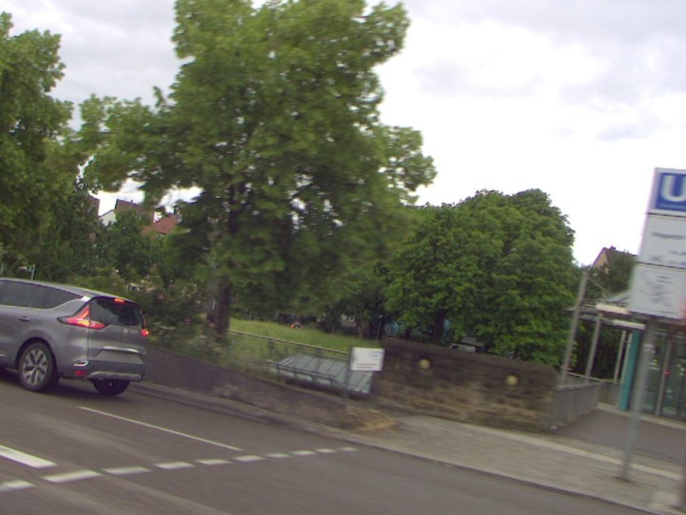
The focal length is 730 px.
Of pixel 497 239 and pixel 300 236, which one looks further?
pixel 497 239

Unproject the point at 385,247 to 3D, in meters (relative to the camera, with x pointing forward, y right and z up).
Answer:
(13.47, 0.74, 0.17)

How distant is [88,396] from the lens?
11.4 meters

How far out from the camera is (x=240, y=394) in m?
13.1

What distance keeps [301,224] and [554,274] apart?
59718 millimetres

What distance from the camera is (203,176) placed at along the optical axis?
525 inches

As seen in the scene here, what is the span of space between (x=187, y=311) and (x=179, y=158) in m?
3.78

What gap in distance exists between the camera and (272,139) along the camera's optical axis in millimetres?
12757

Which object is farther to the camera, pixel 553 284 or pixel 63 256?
pixel 553 284

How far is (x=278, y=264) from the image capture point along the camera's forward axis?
13650mm

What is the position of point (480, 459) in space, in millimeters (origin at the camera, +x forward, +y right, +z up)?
(11565, 2103, -3039)

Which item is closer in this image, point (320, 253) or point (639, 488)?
point (639, 488)

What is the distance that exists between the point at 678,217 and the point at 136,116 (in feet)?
30.9

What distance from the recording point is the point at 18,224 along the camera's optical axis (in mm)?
20656

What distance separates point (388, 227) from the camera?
14214 mm

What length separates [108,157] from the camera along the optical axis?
1317cm

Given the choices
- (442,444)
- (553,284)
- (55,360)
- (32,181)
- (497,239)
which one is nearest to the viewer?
(55,360)

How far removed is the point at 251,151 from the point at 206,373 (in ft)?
13.3

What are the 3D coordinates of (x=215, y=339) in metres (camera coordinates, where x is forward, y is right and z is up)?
(14.62, -2.62, -1.61)

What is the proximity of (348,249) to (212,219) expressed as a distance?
289cm

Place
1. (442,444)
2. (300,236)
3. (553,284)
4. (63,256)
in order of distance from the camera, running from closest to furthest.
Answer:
(442,444) < (300,236) < (63,256) < (553,284)

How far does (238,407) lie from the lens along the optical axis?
12.6 m

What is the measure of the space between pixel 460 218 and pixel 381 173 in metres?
65.5
